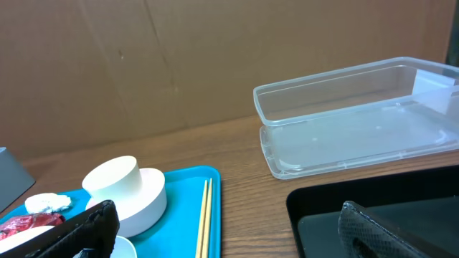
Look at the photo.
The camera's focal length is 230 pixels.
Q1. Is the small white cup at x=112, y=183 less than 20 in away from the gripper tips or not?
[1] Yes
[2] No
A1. [1] Yes

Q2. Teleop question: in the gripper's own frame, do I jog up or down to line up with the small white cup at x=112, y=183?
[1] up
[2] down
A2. [2] down

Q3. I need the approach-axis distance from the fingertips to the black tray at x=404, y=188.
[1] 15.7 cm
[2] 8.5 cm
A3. [1] 15.7 cm

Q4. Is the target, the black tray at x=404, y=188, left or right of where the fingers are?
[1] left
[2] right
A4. [2] right

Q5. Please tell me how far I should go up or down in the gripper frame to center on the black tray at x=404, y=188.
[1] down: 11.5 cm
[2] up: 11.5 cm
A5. [1] down: 11.5 cm

